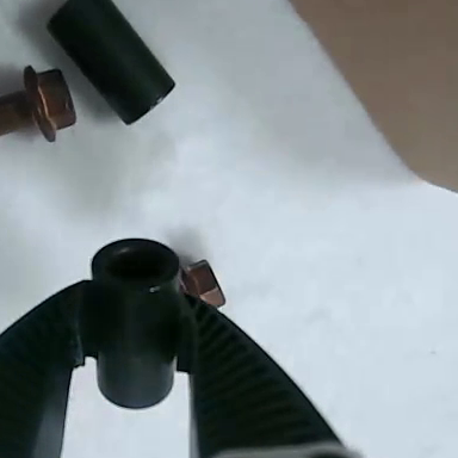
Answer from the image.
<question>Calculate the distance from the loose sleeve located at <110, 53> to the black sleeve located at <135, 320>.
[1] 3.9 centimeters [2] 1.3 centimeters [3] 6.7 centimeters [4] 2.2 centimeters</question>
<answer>3</answer>
